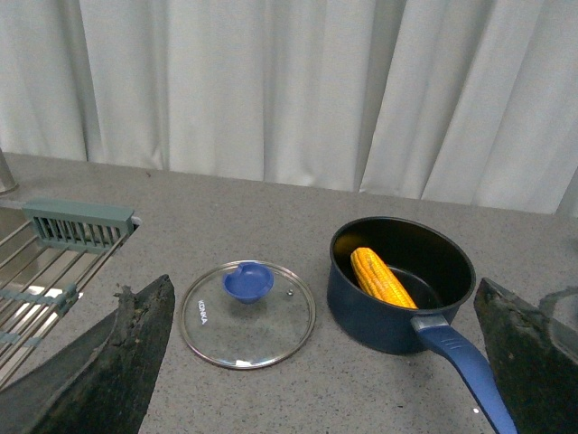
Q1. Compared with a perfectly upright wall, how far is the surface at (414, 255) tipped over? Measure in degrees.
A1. 1°

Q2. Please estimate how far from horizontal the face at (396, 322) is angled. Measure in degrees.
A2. 83°

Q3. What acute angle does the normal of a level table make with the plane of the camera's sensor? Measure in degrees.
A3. 33°

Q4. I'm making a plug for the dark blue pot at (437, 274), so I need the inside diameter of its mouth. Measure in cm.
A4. 16 centimetres

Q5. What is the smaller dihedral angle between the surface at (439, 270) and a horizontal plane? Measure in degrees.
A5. 90°

